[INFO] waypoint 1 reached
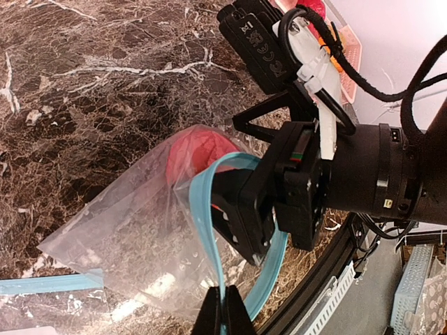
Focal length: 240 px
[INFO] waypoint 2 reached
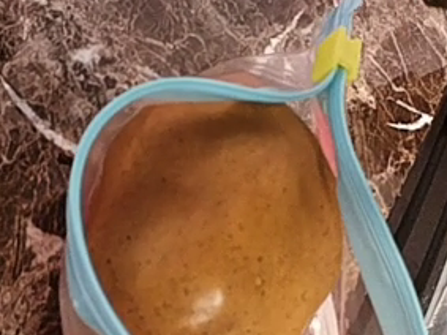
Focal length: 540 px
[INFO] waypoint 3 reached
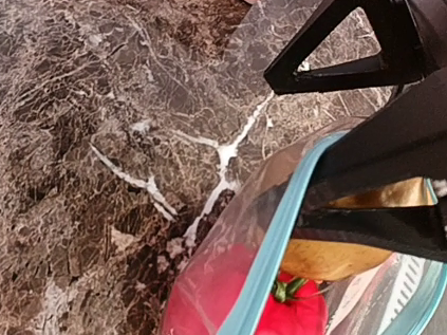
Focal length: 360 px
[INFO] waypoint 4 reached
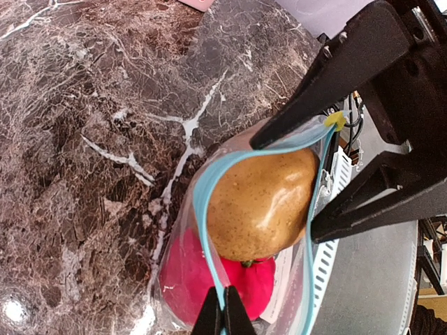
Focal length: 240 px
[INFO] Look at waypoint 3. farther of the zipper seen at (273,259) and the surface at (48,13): the surface at (48,13)
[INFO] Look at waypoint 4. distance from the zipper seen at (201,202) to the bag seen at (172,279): 55mm
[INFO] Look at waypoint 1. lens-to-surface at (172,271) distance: 216mm
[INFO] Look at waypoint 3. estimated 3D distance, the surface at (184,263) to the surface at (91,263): 58mm
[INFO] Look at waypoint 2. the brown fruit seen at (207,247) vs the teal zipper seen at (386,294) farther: the teal zipper
